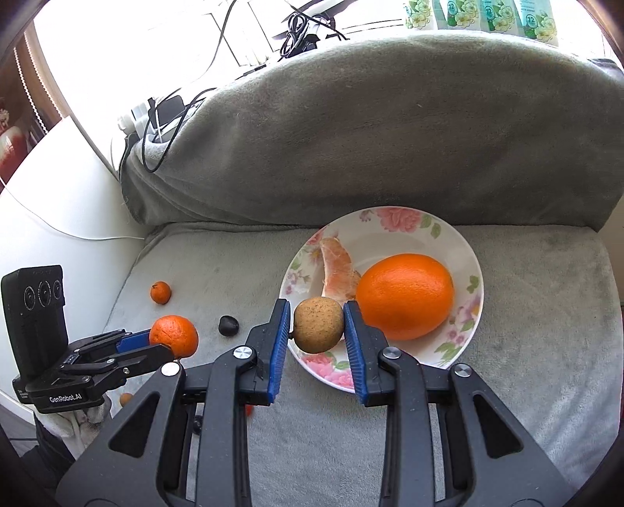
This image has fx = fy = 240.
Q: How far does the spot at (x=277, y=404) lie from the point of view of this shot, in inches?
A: It's roughly 7.2 inches from the lens.
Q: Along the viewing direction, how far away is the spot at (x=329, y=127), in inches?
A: Its depth is about 7.2 inches.
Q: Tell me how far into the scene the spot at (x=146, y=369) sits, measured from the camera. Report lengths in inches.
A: Close to 4.7 inches.
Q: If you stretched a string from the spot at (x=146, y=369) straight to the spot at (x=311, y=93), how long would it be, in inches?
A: It's about 9.4 inches.
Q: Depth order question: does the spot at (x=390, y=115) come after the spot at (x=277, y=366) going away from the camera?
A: Yes
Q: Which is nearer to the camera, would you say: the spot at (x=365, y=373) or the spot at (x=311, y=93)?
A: The spot at (x=365, y=373) is closer.
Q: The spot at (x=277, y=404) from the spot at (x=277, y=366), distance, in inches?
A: About 5.6 inches apart.
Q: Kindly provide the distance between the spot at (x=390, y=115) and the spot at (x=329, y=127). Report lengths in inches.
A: ~2.1 inches
